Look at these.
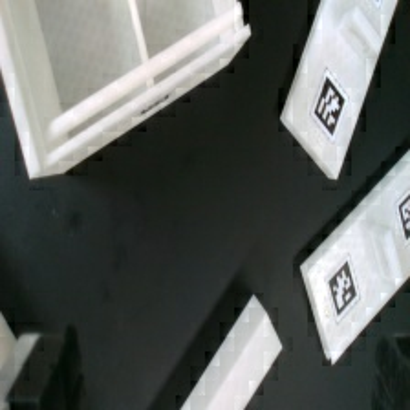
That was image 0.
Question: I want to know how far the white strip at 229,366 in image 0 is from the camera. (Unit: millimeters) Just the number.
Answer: 216

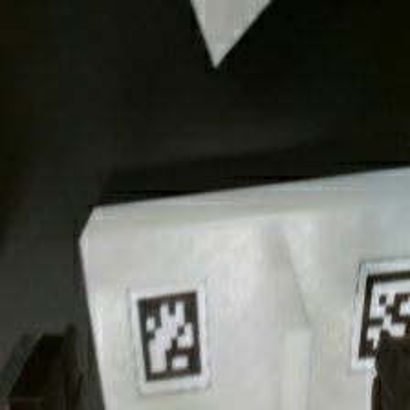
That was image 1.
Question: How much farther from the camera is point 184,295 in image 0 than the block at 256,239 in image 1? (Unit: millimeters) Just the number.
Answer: 144

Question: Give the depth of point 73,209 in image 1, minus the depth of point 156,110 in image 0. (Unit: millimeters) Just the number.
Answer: -122

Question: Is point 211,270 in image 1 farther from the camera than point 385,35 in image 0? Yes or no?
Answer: no

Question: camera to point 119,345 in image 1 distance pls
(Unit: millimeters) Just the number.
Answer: 99

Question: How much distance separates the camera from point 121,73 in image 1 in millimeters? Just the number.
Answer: 91

